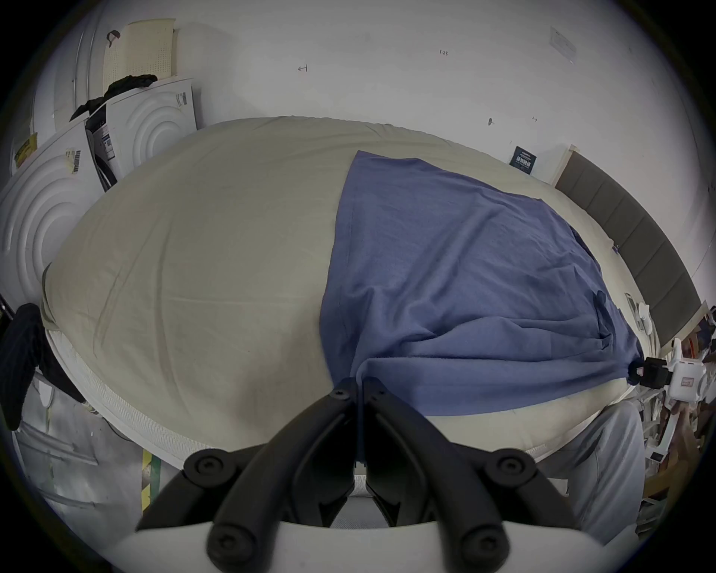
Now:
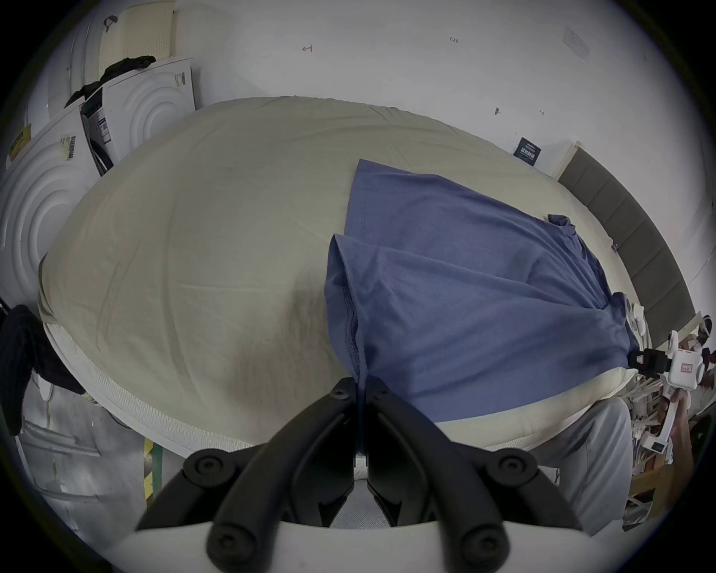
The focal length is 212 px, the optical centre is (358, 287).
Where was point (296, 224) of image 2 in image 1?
[287, 238]
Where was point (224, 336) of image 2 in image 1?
[212, 347]
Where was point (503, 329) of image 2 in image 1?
[502, 337]
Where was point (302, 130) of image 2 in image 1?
[298, 148]
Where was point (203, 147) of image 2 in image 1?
[202, 166]
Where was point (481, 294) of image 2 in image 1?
[477, 302]
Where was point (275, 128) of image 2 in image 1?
[271, 147]
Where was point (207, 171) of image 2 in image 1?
[205, 189]
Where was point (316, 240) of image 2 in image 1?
[306, 253]
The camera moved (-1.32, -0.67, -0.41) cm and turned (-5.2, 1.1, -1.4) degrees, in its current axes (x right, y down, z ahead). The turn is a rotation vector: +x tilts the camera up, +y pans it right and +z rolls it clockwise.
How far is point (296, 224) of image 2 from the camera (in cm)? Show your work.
In image 1: (287, 238)
Lens distortion: small
Without the rotation = (287, 238) rotated by (5.2, -1.1, 1.4) degrees = (282, 215)
Parallax in x = 282 - 296 = -14 px
Pixels from centre = 282 - 358 = -76 px
Depth = (focal length × move right - pixels from centre × move ahead) / parallax = (212 × (-1.32) - (-76) × (-0.41)) / (-14) = (-279.84 - 31.16) / (-14) = -311 / (-14) = 22.2 cm
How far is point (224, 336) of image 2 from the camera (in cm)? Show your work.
In image 1: (212, 347)
Lens distortion: too large to triangulate
Estimated depth ≈ 14.1 cm
